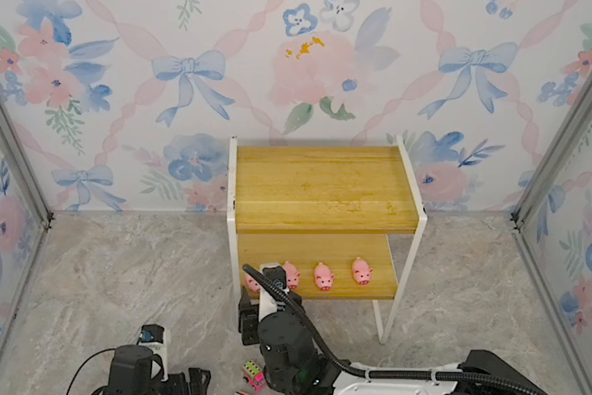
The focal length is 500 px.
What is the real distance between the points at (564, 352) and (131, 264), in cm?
93.1
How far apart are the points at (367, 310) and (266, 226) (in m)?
0.407
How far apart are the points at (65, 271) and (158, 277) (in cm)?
21.5
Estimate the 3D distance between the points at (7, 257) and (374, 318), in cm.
80.5
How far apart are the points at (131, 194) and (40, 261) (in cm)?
26.8
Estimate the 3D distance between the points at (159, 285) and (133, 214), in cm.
24.1
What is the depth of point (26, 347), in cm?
100.2
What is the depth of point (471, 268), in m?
1.122
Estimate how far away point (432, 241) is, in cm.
117.9
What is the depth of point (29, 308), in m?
1.064
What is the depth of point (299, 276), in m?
0.882
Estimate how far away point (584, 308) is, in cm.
103.9
